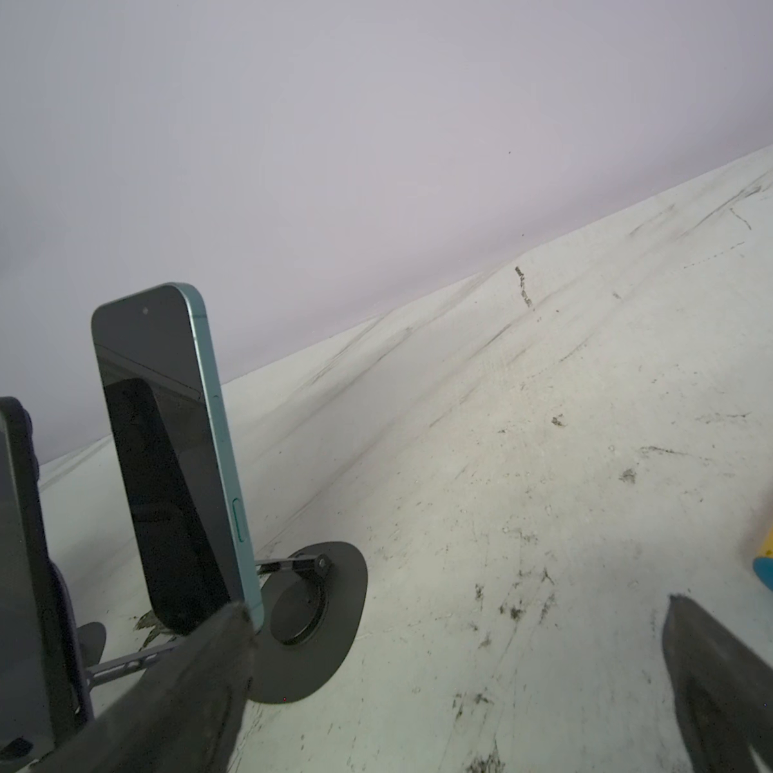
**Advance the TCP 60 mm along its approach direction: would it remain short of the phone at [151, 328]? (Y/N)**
Y.

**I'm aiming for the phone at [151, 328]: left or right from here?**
Left.

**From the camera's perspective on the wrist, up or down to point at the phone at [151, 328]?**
Up.

